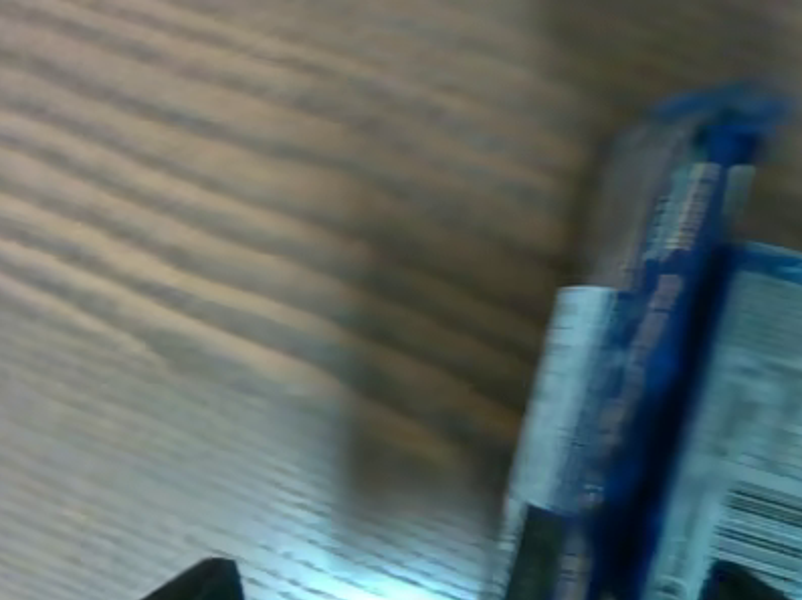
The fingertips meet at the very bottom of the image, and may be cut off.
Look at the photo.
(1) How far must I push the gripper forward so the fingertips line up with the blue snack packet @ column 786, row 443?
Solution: 3.4 cm.
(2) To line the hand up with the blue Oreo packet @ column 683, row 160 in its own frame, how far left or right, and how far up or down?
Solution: 4.1 cm to the right, 5.3 cm up.
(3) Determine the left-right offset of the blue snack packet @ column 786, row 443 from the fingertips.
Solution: 6.2 cm to the right.
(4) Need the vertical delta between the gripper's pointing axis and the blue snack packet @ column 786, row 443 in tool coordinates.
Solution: 0.4 cm up.
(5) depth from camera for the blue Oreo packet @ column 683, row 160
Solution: 12.0 cm.
